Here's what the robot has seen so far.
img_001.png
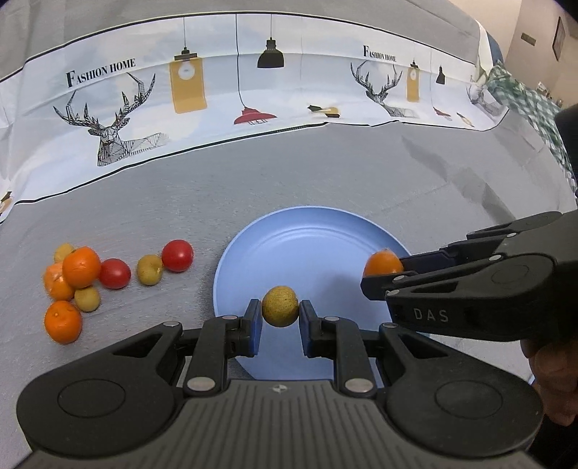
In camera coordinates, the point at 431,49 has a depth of 58.2 cm.
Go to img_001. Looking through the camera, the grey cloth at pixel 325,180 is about 35.7 cm away.
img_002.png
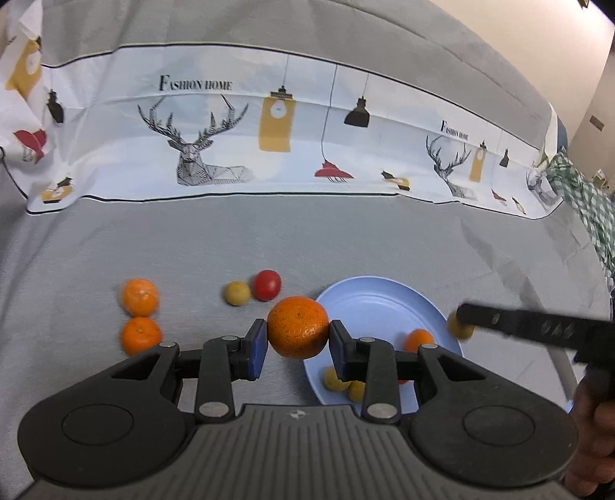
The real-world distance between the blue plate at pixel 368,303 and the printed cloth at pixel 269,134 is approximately 35.7 cm.
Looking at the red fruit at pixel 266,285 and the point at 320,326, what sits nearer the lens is the point at 320,326.
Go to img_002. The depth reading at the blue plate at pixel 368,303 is 33.2 cm.
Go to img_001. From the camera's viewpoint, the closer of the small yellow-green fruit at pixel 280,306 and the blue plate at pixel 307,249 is the small yellow-green fruit.
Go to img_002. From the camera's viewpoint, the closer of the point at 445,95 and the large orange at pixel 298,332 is the large orange at pixel 298,332.
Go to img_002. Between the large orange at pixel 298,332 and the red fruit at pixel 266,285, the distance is 16.9 cm.
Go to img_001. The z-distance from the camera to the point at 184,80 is 40.1 cm.
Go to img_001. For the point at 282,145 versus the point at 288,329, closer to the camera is the point at 288,329.
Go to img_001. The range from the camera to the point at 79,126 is 34.3 cm.
